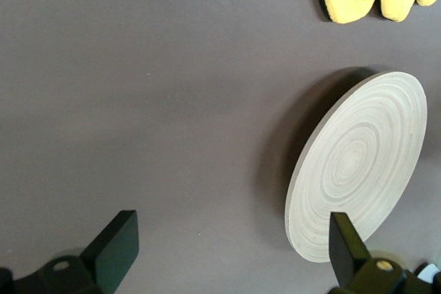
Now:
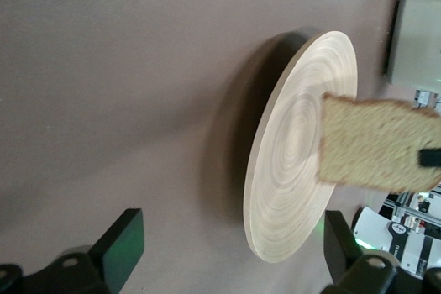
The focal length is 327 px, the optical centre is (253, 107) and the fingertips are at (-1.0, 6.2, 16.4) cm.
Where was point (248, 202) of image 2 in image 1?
[291, 194]
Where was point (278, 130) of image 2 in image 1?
[334, 146]
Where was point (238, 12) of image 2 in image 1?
[314, 44]
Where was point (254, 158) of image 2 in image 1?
[303, 158]
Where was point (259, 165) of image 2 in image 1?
[307, 168]
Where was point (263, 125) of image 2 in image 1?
[315, 133]
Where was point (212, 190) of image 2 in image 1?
[266, 178]
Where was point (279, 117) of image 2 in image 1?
[336, 134]
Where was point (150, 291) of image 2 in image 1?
[203, 238]
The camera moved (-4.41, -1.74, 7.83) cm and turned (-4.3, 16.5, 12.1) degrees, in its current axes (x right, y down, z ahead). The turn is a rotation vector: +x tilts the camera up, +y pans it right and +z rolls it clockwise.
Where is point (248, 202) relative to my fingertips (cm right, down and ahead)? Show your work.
Match in image 1: (291, 194)
Lens distortion: small
Corrected for the turn = (291, 194) rotated by (4.3, -16.5, -12.1) degrees = (212, 168)
Disparity in x = 212 - 248 = -36 px
Pixels from centre = 212 - 253 = -41 px
Depth = (focal length · move right - pixels from centre · move ahead) / disparity = (327 · (-4.41) - (-41) · 7.83) / (-36) = (-1442.07 - (-321.03)) / (-36) = -1121.04 / (-36) = 31.1 cm
Right of the camera = (x - centre x) · depth / focal length = (248 - 253) · 31.1 / 327 = -0.5 cm
Down from the camera = (y - centre y) · depth / focal length = (202 - 107) · 31.1 / 327 = 9.0 cm
From the fingertips = (right, down, depth) - fingertips = (-0.5, 9.0, 31.1) - (-1.0, 6.2, 16.4) = (0.5, 2.8, 14.7) cm
Between the fingers? no
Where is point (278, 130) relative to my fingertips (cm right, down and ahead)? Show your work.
Match in image 1: (334, 146)
Lens distortion: small
Corrected for the turn = (334, 146) rotated by (4.3, -16.5, -12.1) degrees = (242, 113)
Disparity in x = 242 - 278 = -36 px
Pixels from centre = 242 - 253 = -11 px
Depth = (focal length · move right - pixels from centre · move ahead) / disparity = (327 · (-4.41) - (-11) · 7.83) / (-36) = (-1442.07 - (-86.13)) / (-36) = -1355.94 / (-36) = 37.7 cm
Right of the camera = (x - centre x) · depth / focal length = (278 - 253) · 37.7 / 327 = 2.9 cm
Down from the camera = (y - centre y) · depth / focal length = (130 - 107) · 37.7 / 327 = 2.7 cm
From the fingertips = (right, down, depth) - fingertips = (2.9, 2.7, 37.7) - (-1.0, 6.2, 16.4) = (3.9, -3.5, 21.3) cm
Between the fingers? no
